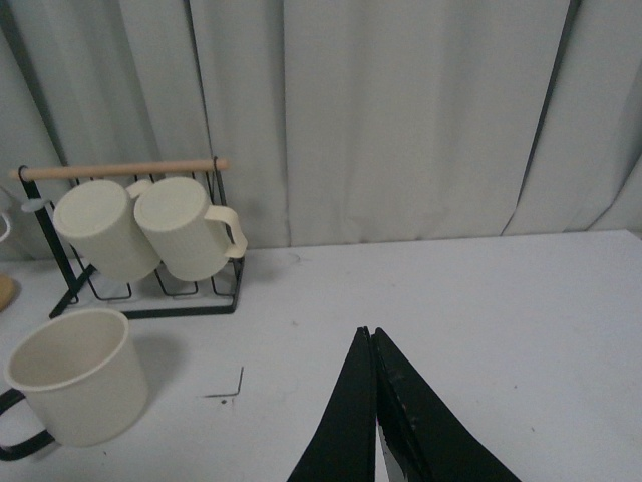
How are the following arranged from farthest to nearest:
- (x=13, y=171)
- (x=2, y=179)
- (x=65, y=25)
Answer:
(x=2, y=179)
(x=13, y=171)
(x=65, y=25)

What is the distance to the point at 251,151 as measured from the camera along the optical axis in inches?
20.14

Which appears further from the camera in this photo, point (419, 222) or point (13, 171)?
point (419, 222)

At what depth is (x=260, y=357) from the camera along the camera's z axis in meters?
0.436

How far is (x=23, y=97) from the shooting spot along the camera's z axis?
456mm

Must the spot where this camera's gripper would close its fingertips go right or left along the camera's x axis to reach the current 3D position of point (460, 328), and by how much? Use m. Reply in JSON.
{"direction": "right", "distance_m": 0.157}

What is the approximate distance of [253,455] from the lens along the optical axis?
1.118ft

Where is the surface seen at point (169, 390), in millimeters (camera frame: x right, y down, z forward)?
(-154, 145, 401)

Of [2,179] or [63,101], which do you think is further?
[2,179]

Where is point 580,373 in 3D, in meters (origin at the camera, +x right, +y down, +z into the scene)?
(0.269, 0.132, 0.411)

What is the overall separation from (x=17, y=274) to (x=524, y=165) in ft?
2.450

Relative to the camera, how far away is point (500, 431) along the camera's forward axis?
0.356 metres

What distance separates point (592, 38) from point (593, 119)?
0.342 ft

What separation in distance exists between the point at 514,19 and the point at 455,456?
510 mm

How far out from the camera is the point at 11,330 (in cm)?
48.1

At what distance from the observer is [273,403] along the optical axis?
38.5cm

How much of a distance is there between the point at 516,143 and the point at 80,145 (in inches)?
22.11

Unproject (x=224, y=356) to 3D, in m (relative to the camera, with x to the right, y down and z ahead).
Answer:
(-0.107, 0.122, 0.438)

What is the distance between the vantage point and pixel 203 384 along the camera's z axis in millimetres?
407

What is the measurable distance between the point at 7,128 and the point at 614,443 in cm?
71.3

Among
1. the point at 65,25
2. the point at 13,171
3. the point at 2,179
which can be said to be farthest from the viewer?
the point at 2,179

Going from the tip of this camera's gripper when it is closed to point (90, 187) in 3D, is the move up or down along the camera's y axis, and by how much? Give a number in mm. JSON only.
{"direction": "up", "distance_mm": 84}

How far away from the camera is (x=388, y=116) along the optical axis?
19.66 inches

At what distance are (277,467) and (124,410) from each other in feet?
0.470

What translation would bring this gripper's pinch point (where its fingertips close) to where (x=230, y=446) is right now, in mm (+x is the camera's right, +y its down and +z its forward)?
(-88, 153, 248)

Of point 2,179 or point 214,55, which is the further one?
point 2,179

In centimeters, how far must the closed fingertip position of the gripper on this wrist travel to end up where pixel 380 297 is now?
42.9
